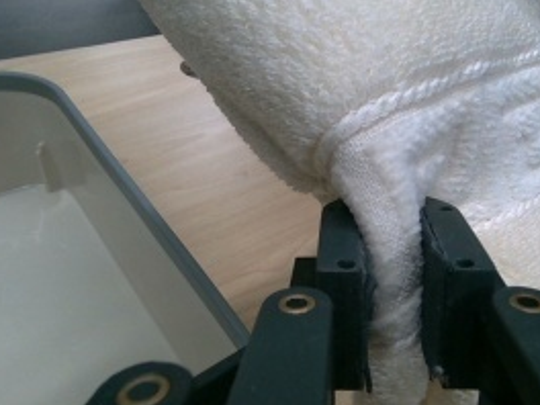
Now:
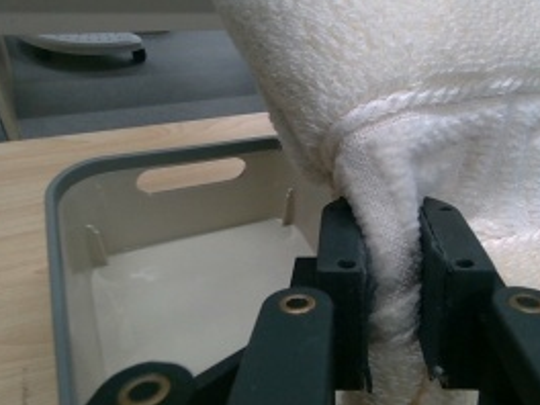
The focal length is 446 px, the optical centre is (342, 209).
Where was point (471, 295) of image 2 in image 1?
on the gripper
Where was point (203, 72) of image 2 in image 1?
[36, 26]
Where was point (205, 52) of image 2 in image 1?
[36, 1]
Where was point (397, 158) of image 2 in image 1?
moved
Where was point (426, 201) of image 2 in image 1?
moved
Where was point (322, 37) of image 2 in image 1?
moved
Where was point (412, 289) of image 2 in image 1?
moved
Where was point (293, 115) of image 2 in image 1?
moved
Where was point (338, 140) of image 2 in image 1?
moved
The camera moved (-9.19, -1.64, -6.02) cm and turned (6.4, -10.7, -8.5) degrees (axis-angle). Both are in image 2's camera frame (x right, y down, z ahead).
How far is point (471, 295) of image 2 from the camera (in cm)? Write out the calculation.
In image 1: it moves with the camera, so can't triangulate
Estimated depth ~ 7.7 cm
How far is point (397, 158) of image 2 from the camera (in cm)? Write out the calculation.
In image 1: it moved, so can't triangulate
Estimated depth ~ 9.4 cm
